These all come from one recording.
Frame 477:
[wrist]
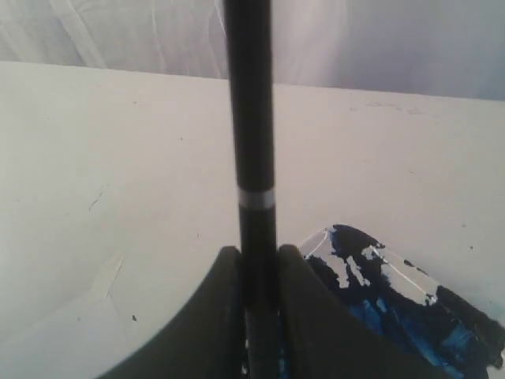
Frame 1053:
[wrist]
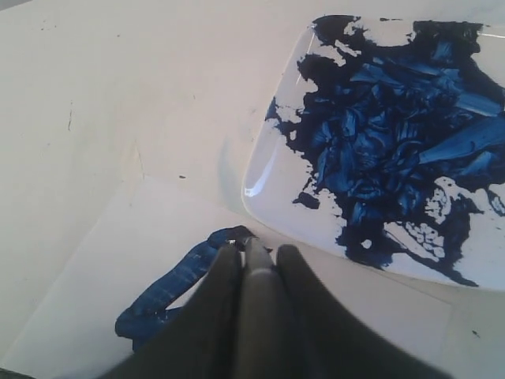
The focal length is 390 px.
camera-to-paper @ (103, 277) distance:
35.0 cm
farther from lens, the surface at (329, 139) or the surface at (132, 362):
the surface at (329, 139)
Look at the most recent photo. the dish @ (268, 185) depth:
33.5 cm
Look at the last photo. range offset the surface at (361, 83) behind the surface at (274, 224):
5.6 cm
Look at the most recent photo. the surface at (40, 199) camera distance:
41.1 cm
